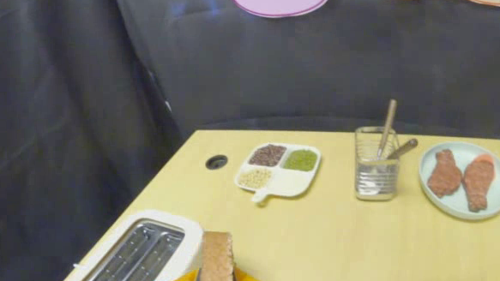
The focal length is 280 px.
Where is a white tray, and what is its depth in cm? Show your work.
Position in the image: (286, 184)
Endpoints: (237, 172), (316, 172)
Size in the image = 316 − 237 = 79 px
Actual size ≈ 15.9 cm
Distance = focal length × actual size ÷ size in the image = 280 × 15.9 ÷ 79 = 56.4 cm
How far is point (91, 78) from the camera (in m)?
0.716
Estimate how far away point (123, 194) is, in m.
0.836
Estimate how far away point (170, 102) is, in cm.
88.5
